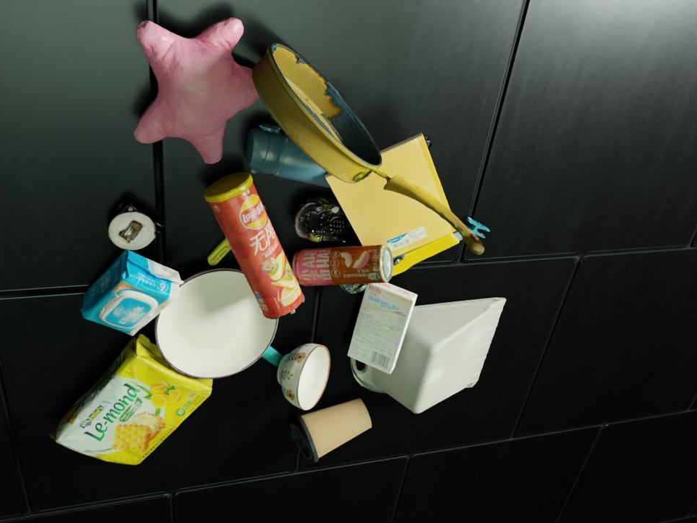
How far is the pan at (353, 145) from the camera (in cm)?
81.3
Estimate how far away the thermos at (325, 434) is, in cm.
125.4
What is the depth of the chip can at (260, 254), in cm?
96.5
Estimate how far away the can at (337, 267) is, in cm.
101.5
